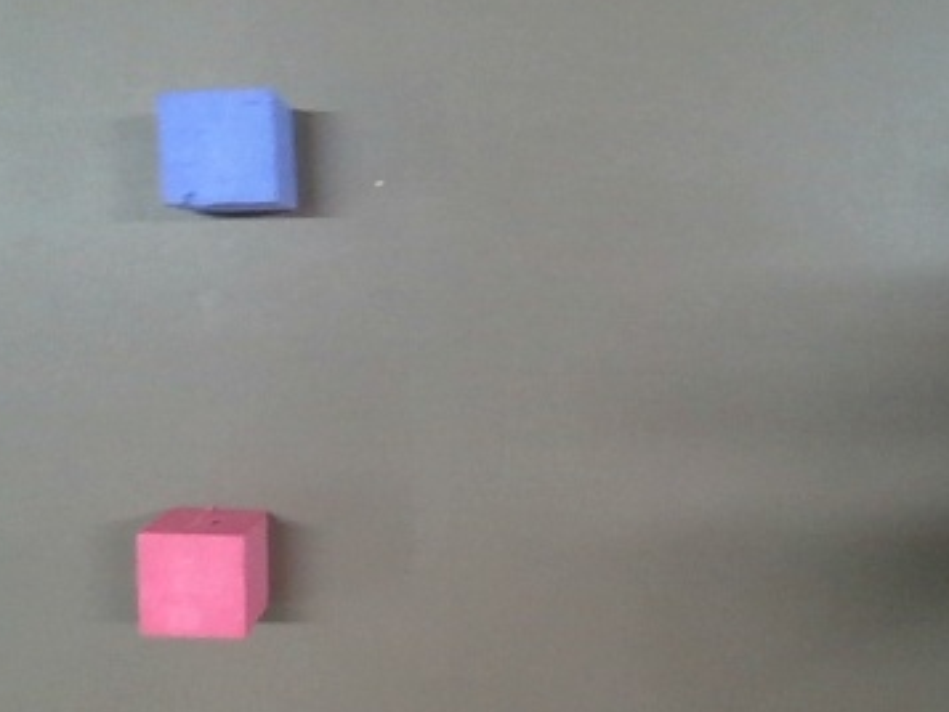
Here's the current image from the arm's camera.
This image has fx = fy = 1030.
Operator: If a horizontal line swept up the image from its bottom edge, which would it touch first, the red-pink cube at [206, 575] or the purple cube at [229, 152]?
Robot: the red-pink cube
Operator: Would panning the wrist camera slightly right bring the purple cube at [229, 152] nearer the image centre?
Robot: no
